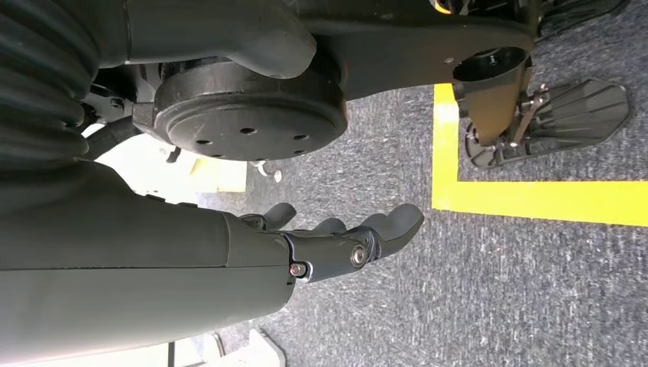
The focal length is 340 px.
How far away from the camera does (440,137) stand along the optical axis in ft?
2.419

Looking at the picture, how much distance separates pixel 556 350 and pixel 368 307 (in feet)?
1.311

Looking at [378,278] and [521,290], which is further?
[378,278]

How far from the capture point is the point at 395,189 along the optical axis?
0.818 metres

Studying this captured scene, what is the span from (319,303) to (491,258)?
0.512 m

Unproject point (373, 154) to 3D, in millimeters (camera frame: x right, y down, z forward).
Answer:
(122, -66, 878)

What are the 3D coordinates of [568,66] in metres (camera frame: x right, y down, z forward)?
(0.405, -0.188, 0.563)

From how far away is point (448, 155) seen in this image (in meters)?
0.720

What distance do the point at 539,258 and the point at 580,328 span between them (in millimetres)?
115

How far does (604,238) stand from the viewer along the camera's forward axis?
520mm

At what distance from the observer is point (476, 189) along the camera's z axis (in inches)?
26.47

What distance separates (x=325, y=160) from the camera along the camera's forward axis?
39.89 inches

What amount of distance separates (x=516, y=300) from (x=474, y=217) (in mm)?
162

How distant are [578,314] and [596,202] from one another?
7.04 inches

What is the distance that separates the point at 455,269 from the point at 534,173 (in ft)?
0.784

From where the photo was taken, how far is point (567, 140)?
21.86 inches

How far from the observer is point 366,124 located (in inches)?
35.57

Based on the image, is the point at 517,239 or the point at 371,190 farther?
the point at 371,190

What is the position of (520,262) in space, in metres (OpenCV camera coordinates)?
(0.346, 0.148, 0.605)

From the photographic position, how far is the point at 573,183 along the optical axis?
1.817ft
